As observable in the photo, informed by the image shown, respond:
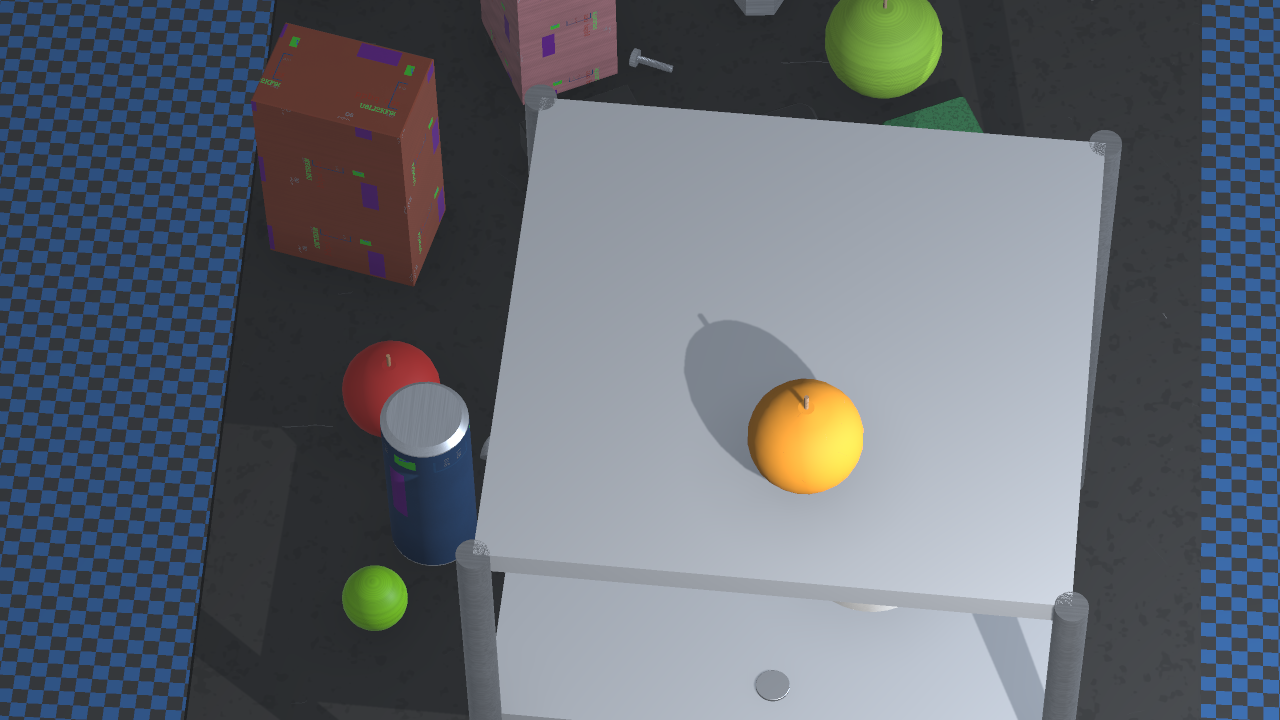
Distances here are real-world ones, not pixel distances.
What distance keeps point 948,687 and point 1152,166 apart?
54.7 centimetres

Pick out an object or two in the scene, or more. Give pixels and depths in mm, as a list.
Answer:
- box [349, 153]: 3125 mm
- coin [772, 685]: 2850 mm

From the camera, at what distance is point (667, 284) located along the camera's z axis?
2.794 meters

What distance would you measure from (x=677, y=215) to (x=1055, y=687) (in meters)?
0.338

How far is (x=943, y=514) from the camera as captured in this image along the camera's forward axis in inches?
106.73

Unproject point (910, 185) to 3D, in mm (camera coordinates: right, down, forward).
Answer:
(151, -97, 2829)

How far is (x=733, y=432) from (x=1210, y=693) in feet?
3.729

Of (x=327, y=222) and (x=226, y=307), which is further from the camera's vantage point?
(x=226, y=307)

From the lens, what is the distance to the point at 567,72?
3.296m

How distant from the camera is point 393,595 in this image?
3.066 m

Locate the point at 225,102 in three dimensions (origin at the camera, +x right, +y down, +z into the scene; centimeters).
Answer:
(-33.5, -20.8, 410.5)

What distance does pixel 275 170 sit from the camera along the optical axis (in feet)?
10.391

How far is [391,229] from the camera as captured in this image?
3.182 meters

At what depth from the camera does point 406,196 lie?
314.7 cm

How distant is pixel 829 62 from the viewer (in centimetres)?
328.7

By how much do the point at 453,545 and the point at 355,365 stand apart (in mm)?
133

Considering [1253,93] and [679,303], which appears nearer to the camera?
[679,303]

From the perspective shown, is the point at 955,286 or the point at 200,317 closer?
the point at 955,286
